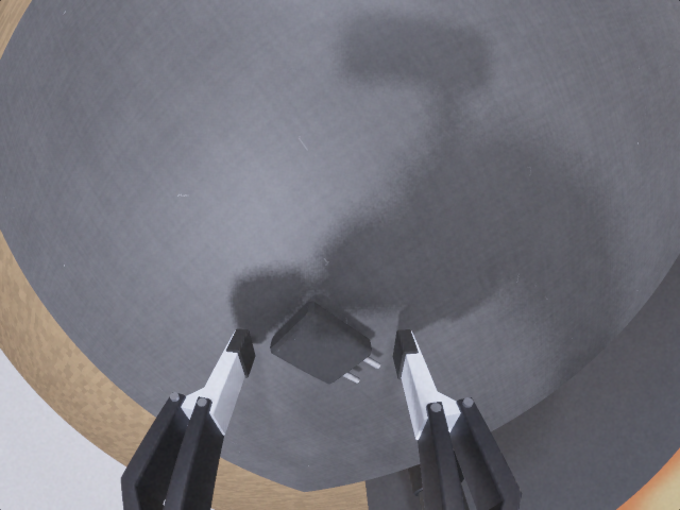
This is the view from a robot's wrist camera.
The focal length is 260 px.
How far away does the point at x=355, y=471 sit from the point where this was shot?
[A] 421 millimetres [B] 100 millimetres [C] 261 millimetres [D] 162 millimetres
C
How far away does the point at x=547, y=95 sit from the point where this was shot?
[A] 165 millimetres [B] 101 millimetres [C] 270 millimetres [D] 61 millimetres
B
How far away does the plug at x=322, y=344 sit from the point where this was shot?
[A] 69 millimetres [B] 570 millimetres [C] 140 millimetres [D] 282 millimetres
C
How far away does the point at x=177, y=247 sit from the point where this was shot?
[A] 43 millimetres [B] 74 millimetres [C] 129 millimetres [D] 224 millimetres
C
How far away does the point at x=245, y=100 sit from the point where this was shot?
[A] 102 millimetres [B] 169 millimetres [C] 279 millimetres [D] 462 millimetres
A
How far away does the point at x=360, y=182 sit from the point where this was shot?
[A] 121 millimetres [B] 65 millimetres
A
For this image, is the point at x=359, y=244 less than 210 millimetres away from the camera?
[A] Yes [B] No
A
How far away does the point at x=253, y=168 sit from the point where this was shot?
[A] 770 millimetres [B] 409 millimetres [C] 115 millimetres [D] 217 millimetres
C
